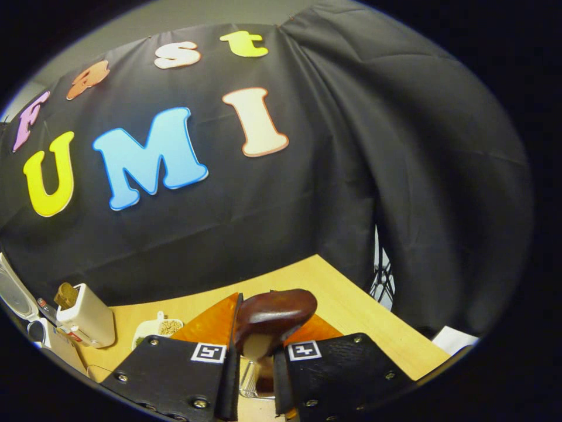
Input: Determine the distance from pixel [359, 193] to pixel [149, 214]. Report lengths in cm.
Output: about 71.8 cm
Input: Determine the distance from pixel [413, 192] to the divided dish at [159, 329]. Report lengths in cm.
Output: about 86.2 cm
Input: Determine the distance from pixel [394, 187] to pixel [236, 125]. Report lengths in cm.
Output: about 57.5 cm
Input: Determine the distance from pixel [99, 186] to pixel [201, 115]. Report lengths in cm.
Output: about 43.0 cm
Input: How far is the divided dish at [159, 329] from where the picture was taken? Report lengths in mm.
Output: about 309 mm
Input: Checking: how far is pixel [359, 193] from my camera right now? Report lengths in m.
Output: about 0.655 m
